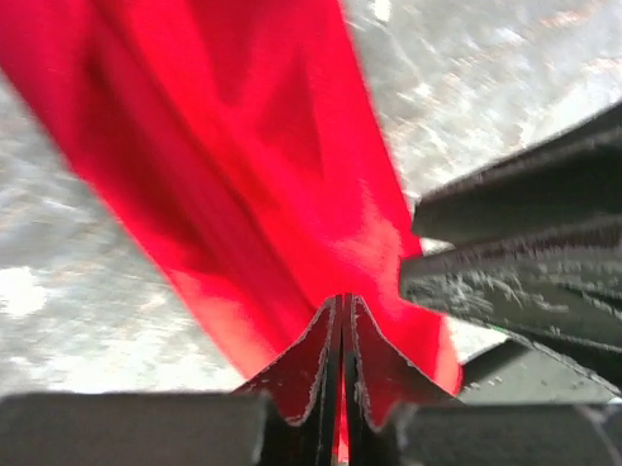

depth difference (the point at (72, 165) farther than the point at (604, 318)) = 5 cm
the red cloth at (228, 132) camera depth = 15 cm
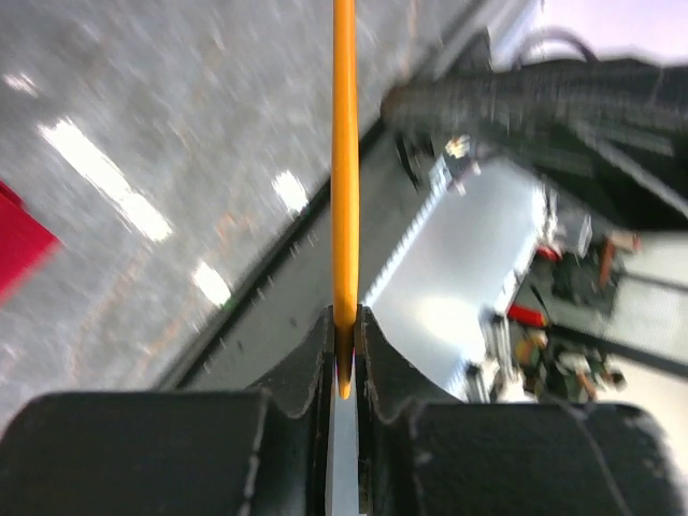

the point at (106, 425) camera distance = 3 cm
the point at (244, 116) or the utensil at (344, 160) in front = the utensil at (344, 160)
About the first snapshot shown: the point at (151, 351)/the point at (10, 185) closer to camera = the point at (10, 185)
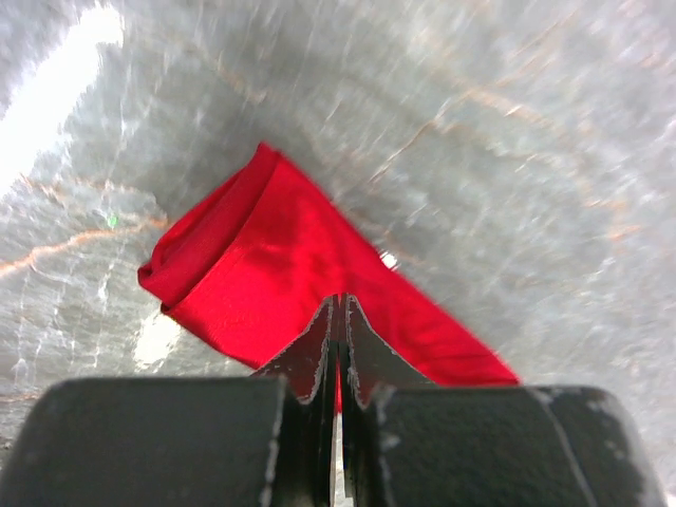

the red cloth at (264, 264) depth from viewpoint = 20 cm
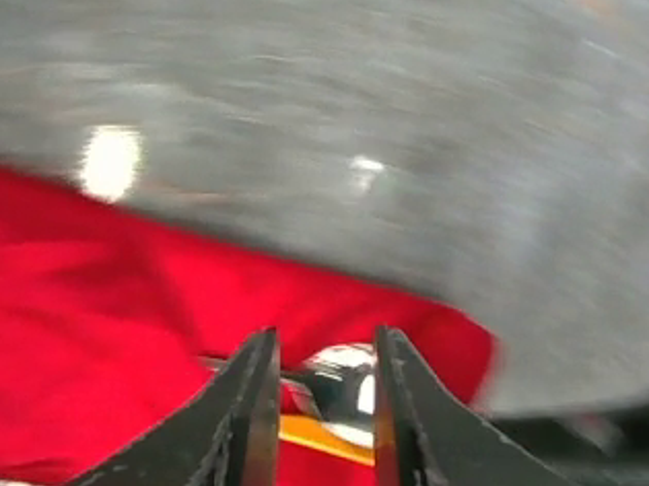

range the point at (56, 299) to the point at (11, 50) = 7 cm
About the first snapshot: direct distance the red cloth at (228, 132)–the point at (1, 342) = 9 cm
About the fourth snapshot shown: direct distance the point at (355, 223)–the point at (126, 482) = 21 cm
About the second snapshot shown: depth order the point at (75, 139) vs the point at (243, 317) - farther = the point at (243, 317)
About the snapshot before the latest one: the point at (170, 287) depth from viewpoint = 18 cm
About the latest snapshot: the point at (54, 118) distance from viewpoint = 22 cm
